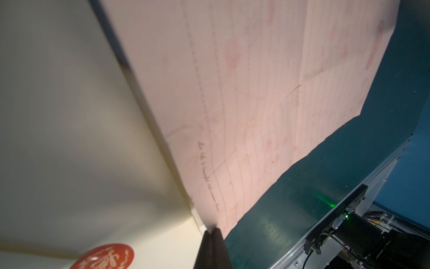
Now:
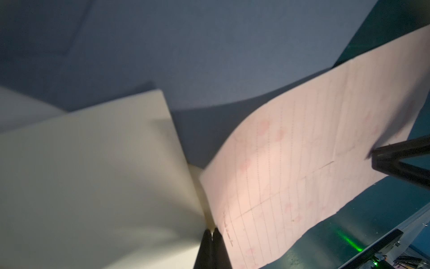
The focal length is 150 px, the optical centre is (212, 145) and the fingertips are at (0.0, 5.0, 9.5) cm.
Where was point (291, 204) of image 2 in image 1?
[271, 140]
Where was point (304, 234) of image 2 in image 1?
[279, 178]
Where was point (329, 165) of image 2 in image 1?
[297, 90]
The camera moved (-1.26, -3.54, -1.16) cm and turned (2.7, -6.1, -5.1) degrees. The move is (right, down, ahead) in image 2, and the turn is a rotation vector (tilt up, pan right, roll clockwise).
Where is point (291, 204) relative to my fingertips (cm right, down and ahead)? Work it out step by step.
Match in image 1: (271, 140)
Lens distortion: small, but non-square pixels can throw off triangulation
Depth: about 11.9 cm
Right of the camera: about 6.3 cm
Down from the camera: about 4.3 cm
Offset = (right, down, depth) - fingertips = (6.3, 4.3, 11.9) - (0.0, 5.0, 9.5) = (6.3, -0.7, 2.4) cm
Would closing now pinch that exact spot? no
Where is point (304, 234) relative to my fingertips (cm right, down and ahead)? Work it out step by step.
Match in image 1: (279, 178)
Lens distortion: small, but non-square pixels can throw off triangulation
Depth: about 15.4 cm
Right of the camera: about 9.4 cm
Down from the camera: about 8.5 cm
Offset = (right, down, depth) - fingertips = (9.4, 8.5, 15.4) - (0.0, 5.0, 9.5) = (9.4, 3.5, 5.9) cm
Would closing now pinch that exact spot? no
